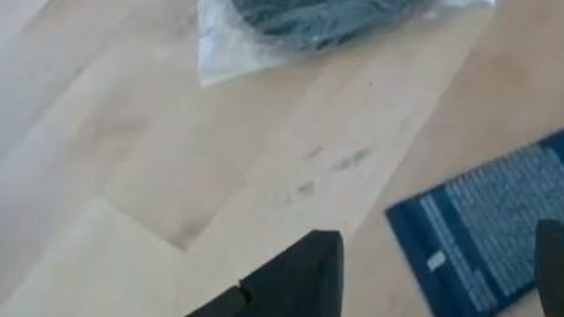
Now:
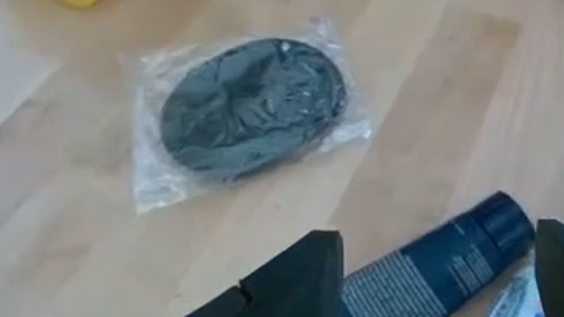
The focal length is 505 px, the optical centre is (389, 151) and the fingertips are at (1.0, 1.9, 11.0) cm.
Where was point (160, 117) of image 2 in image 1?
out of view
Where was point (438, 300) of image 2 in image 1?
out of view
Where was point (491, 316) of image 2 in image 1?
out of view
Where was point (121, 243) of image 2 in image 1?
[183, 118]
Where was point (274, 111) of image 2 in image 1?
out of view
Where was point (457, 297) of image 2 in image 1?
out of view
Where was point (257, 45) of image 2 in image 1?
out of view
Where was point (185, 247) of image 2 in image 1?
[256, 128]
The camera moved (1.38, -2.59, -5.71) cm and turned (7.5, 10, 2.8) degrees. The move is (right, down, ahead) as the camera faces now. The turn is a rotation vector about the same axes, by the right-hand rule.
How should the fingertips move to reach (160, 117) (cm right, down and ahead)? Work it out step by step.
Same point in image 1: out of view, so can't triangulate
Depth ≈ 26.9 cm
Right of the camera = (x - centre x) · depth / focal length = (160 - 389) · 26.9 / 505 = -12.2 cm
Down from the camera = (y - centre y) · depth / focal length = (117 - 151) · 26.9 / 505 = -1.8 cm
Offset = (right, down, depth) - fingertips = (-12.2, -1.8, 26.9) - (1.0, 1.9, 11.0) = (-13.2, -3.7, 15.9) cm
Between the fingers? no
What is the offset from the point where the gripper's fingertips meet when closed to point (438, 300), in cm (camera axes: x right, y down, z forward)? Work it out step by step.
Same point in image 1: out of view, so can't triangulate
Depth ≈ 20.2 cm
Right of the camera = (x - centre x) · depth / focal length = (438 - 389) · 20.2 / 505 = 2.0 cm
Down from the camera = (y - centre y) · depth / focal length = (300 - 151) · 20.2 / 505 = 6.0 cm
Offset = (right, down, depth) - fingertips = (2.0, 6.0, 20.2) - (1.0, 1.9, 11.0) = (1.0, 4.1, 9.2) cm
Between the fingers? no
